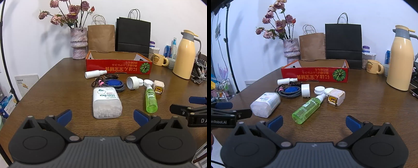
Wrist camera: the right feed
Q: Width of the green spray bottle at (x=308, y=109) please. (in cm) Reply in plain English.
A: roughly 3.2 cm
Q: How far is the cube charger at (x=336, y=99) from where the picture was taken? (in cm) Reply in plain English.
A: It's about 26.8 cm away.
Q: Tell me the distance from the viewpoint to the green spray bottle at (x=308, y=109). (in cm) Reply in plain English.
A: Approximately 23.5 cm.
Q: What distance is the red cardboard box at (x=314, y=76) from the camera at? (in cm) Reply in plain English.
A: About 44.0 cm.
